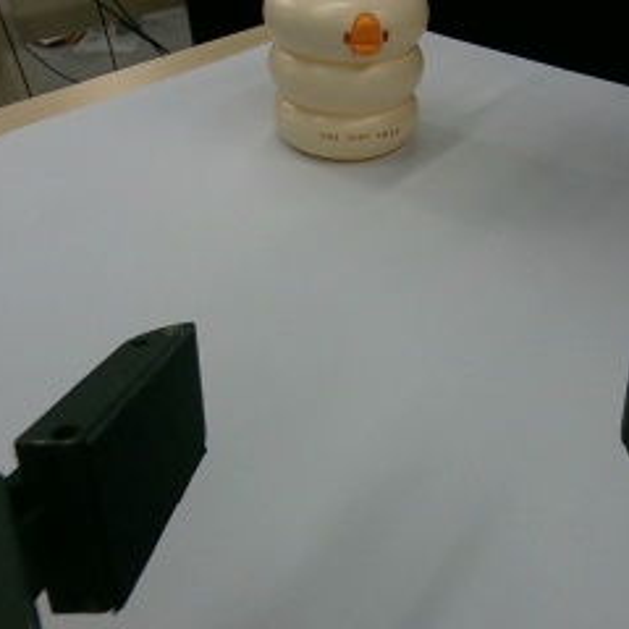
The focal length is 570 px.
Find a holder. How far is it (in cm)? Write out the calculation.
Position in the image: (347, 79)
Edges: (273, 81), (420, 81)
Span in the image = 420 − 273 = 147 px
Actual span ≈ 9.4 cm
Depth = focal length × actual span / span in the image = 570 × 9.4 / 147 = 36.4 cm
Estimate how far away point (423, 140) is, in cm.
41.6
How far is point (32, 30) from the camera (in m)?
1.46
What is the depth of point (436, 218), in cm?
34.3
